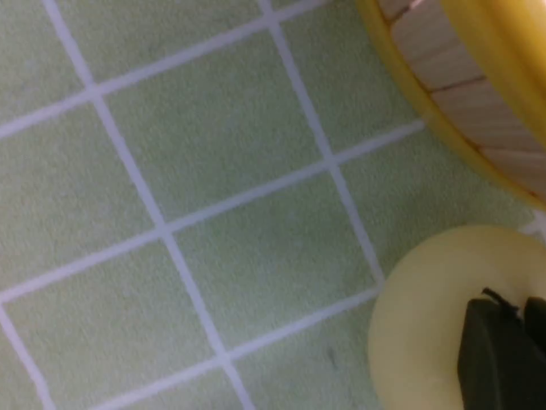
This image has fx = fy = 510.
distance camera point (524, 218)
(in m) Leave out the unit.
0.139

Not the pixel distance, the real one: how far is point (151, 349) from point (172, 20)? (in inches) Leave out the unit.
3.4

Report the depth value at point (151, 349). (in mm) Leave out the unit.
142

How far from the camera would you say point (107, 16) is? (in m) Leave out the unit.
0.130

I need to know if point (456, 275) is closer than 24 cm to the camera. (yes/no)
yes

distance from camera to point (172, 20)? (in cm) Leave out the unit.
13.0

